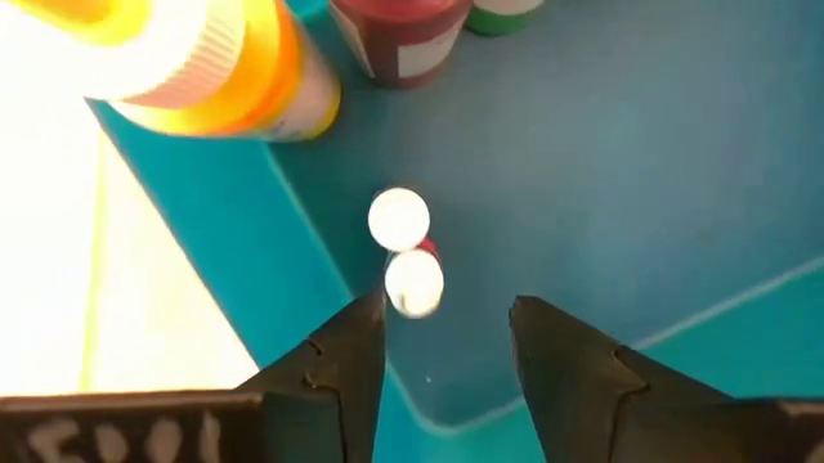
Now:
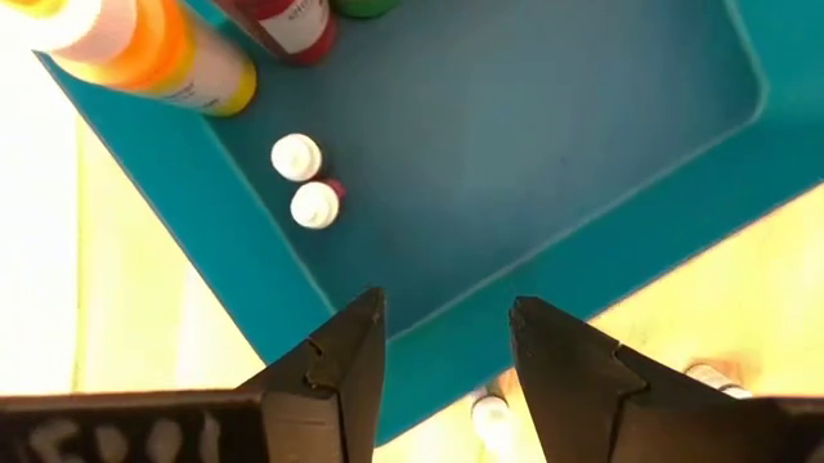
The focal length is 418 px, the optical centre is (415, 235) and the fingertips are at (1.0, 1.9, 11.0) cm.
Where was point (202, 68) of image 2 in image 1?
[301, 101]
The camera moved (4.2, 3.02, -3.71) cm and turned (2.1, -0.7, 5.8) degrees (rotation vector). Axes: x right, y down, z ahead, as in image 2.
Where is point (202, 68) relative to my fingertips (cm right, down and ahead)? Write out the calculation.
Match in image 1: (301, 101)
Lens distortion: small
Without the rotation = (301, 101) rotated by (-2.1, 0.7, -5.8) degrees = (296, 130)
Parallax in x = 296 - 202 = 94 px
Pixels from centre = 296 - 415 = -119 px
Depth = (focal length × move right - pixels from centre × move ahead) / parallax = (418 × 4.2 - (-119) × (-3.71)) / 94 = (1755.6 - 441.49) / 94 = 1314.11 / 94 = 14.0 cm
Right of the camera = (x - centre x) × depth / focal length = (202 - 415) × 14.0 / 418 = -7.1 cm
Down from the camera = (y - centre y) × depth / focal length = (68 - 235) × 14.0 / 418 = -5.6 cm
From the fingertips = (right, down, depth) - fingertips = (-7.1, -5.6, 14.0) - (1.0, 1.9, 11.0) = (-8.1, -7.5, 3.0) cm
If I closed now, would that point be between the fingertips? no
